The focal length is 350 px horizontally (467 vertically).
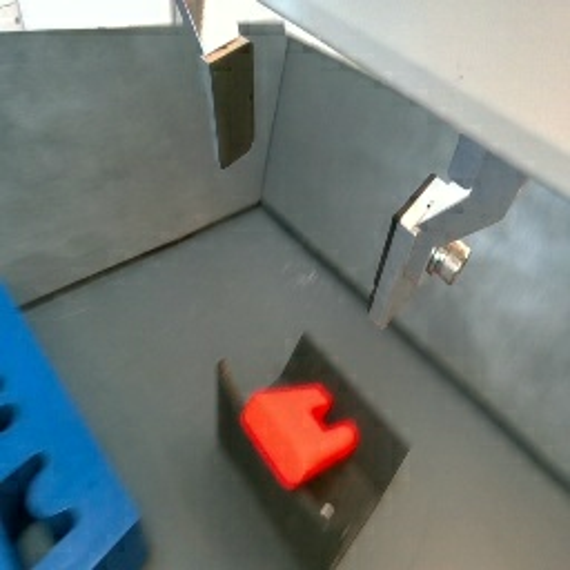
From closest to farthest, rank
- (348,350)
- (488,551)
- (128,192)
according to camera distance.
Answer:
(488,551)
(348,350)
(128,192)

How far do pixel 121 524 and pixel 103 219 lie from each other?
276 millimetres

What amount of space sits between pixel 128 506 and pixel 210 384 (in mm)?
128

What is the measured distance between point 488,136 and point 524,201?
38.9 cm

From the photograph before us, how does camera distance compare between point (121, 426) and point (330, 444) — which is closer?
point (330, 444)

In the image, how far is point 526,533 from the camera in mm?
286

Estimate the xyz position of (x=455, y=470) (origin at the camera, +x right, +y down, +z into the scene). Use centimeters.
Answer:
(16.0, 12.4, 31.2)

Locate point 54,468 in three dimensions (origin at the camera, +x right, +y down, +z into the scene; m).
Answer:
(-0.142, 0.086, 0.219)

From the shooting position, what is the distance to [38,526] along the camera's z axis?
239 millimetres

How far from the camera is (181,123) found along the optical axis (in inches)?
18.10

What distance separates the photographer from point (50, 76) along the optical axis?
0.375 metres

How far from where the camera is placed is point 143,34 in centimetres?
43.7

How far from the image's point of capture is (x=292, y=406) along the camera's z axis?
0.829 ft

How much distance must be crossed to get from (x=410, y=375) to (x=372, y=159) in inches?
8.55

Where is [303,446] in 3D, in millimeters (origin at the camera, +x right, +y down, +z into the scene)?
(16, 77, 223)

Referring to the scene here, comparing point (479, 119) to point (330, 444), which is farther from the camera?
point (330, 444)

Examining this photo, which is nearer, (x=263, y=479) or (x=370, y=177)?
(x=263, y=479)

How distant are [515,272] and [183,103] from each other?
0.426 m

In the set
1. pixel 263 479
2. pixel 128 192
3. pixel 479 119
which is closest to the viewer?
pixel 479 119

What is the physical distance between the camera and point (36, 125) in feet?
1.202

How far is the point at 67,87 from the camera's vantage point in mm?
385

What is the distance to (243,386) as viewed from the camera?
33.7 centimetres

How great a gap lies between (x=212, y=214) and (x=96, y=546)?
338 mm
